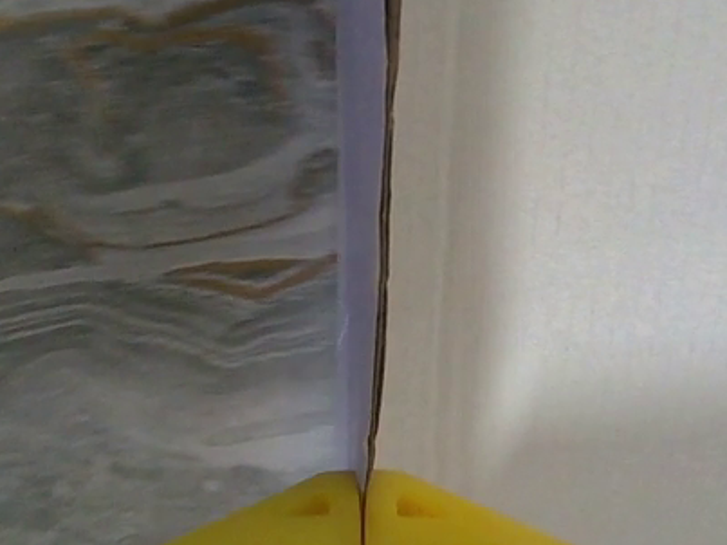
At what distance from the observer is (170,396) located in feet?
0.38

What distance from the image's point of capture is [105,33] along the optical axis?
95 mm

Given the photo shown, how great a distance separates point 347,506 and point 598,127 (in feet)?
0.24

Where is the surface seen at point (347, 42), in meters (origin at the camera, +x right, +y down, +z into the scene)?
(-0.002, -0.034, 0.103)

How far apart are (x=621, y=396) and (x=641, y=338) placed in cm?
1.2

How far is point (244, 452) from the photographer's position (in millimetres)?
122

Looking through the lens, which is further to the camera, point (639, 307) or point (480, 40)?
point (639, 307)

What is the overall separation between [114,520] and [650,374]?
0.10 m

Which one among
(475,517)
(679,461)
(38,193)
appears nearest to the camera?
(475,517)

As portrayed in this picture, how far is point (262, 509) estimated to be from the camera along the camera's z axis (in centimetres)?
7.9

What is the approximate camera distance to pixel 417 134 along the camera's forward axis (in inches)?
4.36

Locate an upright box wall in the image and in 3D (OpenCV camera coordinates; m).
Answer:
(365, 175), at (0.000, -0.015, 0.110)

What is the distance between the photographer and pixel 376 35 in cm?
10.4

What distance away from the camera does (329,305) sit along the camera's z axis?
117mm

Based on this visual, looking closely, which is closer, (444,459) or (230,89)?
(230,89)

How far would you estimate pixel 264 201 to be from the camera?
10.8 cm

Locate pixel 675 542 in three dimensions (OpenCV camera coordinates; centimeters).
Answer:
(6.7, 5.8, 15.5)

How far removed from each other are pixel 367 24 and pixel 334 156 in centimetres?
2.0
